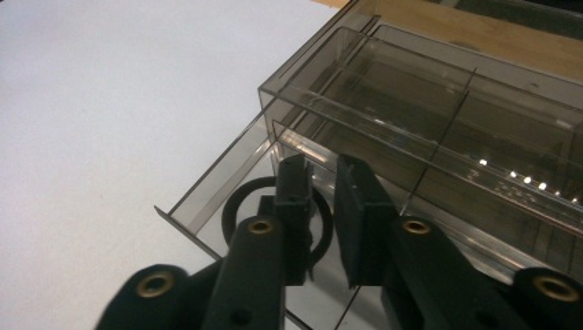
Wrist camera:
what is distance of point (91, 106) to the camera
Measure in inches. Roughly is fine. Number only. 11
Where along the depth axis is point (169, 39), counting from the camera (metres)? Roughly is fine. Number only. 0.34
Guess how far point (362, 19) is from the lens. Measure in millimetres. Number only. 191
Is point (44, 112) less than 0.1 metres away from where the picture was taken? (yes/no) No.
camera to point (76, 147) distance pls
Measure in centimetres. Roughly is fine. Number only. 26
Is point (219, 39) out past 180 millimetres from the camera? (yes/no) Yes.
